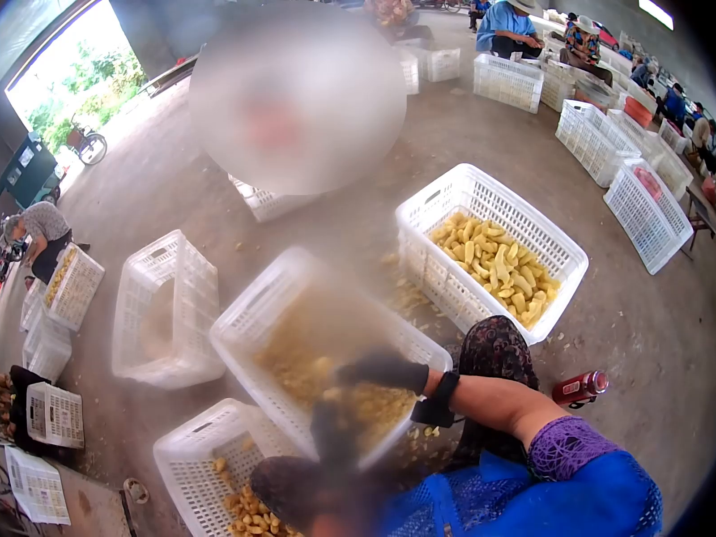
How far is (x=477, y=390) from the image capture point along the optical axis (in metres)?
0.35

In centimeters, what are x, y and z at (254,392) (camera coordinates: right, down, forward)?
(-23.0, 28.1, 54.6)

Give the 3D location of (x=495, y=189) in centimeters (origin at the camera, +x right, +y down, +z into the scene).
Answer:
(43.8, -24.8, 76.6)

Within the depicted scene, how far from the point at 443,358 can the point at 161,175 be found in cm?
222.9

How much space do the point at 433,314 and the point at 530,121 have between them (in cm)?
144.1

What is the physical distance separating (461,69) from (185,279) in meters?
2.29

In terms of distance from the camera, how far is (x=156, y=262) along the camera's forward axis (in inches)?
36.91

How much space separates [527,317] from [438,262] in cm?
31.8

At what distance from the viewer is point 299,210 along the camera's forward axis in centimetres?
114.5

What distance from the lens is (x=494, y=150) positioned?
44.91 inches

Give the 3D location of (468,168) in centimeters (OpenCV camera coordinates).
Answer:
(35.8, -32.0, 79.6)

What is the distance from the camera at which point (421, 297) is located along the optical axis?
34.29 inches

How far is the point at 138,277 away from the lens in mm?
893

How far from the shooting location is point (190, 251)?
2.756ft

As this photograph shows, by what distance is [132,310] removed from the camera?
0.82 meters

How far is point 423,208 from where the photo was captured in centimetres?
80.6

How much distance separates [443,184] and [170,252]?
3.448 feet

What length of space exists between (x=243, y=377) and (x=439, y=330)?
0.62 metres
